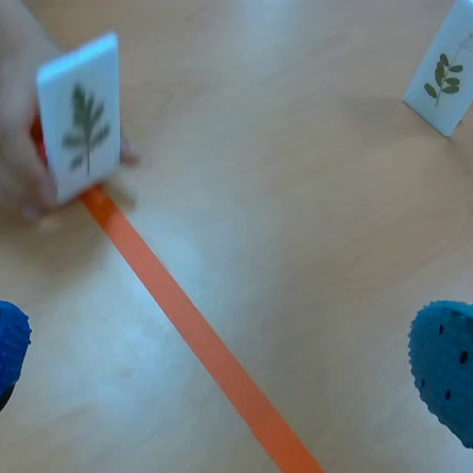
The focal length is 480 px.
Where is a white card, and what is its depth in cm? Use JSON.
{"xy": [77, 86], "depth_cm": 25.9}
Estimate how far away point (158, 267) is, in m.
0.31
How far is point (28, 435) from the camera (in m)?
0.25
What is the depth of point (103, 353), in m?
0.28
